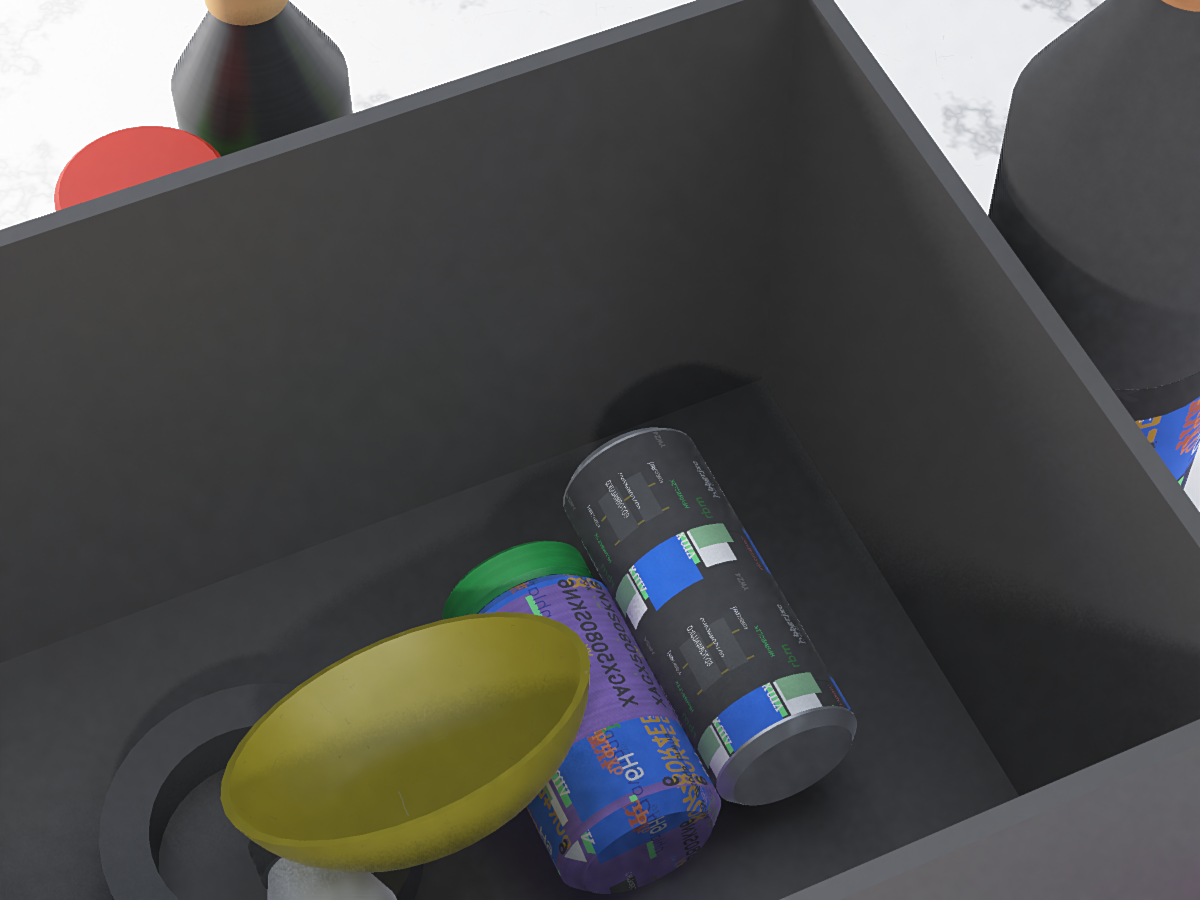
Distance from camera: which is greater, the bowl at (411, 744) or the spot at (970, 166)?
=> The spot at (970, 166).
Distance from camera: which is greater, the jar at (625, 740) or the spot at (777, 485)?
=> The spot at (777, 485).
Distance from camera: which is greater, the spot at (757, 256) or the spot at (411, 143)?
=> The spot at (757, 256).
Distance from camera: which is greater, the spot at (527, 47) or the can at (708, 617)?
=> The spot at (527, 47).
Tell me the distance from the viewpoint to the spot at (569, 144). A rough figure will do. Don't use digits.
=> Eight hundred thirty-seven millimetres.
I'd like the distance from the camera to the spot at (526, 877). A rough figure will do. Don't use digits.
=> Eight hundred seventy-seven millimetres.
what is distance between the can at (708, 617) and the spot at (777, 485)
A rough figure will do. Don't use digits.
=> One hundred twenty-eight millimetres.
